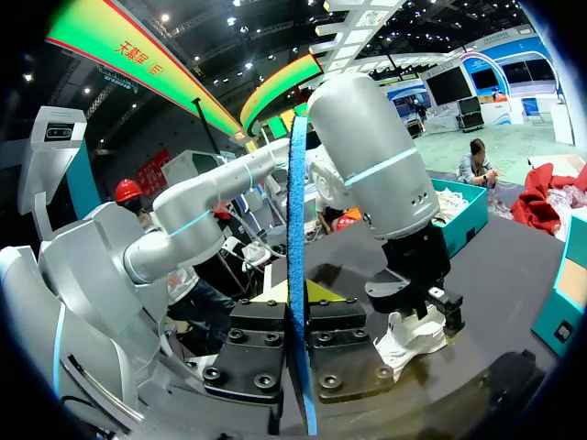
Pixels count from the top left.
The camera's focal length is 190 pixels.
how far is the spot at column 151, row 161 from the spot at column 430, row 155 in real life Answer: 928.3 centimetres
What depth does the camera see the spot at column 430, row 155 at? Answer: 387.2 centimetres
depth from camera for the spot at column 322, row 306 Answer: 8.7 centimetres
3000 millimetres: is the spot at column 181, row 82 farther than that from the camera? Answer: yes
